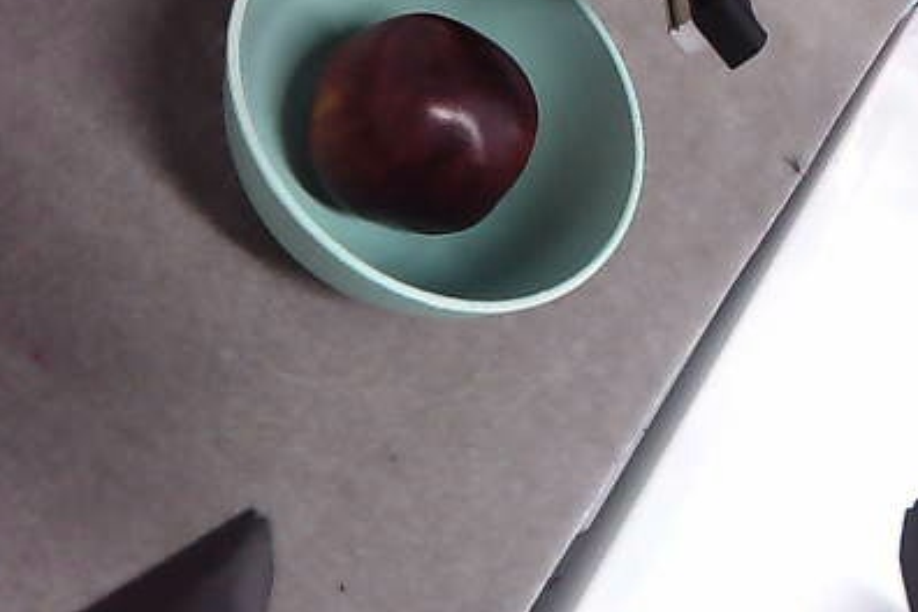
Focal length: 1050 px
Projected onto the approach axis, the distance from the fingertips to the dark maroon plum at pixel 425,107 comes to 0.17 m.
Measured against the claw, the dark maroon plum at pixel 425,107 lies left.
